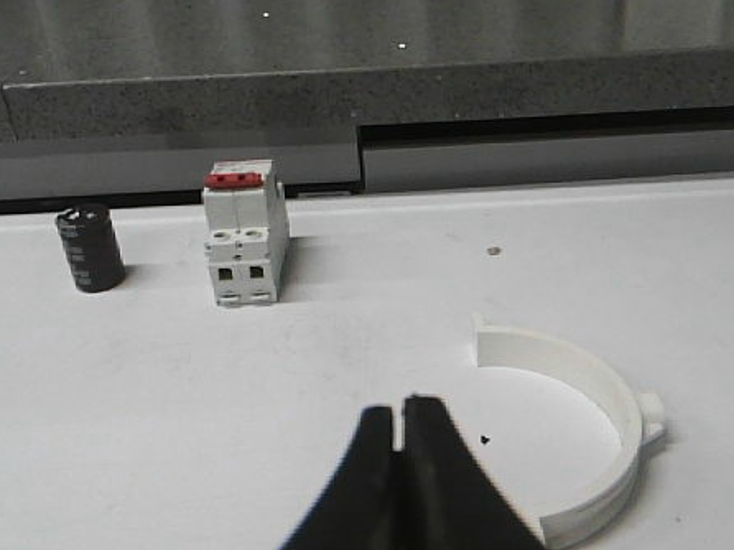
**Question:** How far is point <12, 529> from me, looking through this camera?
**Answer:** 34.4 cm from the camera.

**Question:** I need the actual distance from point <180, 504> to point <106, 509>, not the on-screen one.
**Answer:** I get 3.1 cm.

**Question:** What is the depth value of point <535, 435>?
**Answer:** It's 36.5 cm away.

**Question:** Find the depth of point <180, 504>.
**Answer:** Its depth is about 34.8 cm.

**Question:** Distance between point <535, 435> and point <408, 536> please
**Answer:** approx 28.2 cm

